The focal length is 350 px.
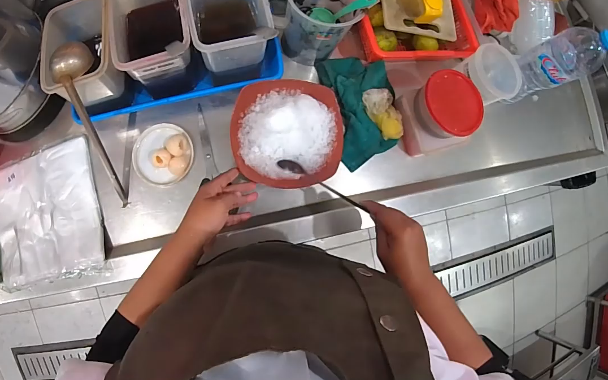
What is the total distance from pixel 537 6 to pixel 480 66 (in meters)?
0.265

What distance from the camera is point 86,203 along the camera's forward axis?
50.8 cm

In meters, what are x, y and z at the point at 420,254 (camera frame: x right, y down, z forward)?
(0.148, 0.079, 0.421)

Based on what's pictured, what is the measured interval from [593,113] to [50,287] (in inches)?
53.39

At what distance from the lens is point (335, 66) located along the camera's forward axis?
58.2 cm

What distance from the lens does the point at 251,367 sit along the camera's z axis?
19.9 centimetres

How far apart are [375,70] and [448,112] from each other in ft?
0.543

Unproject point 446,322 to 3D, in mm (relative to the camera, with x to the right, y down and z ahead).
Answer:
(178, 159, 383)

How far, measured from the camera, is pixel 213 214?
0.411 metres

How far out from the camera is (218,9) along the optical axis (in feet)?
1.831

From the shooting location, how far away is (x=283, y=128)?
505 millimetres

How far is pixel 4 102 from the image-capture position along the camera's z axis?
0.372 metres

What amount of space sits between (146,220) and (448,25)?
642mm

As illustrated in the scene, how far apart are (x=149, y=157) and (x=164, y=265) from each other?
0.225 metres

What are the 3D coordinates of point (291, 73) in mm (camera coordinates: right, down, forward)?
(-21, -220, 631)

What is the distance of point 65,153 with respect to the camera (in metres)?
0.503

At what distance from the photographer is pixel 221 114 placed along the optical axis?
1.860 ft

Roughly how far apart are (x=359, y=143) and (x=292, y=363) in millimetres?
435
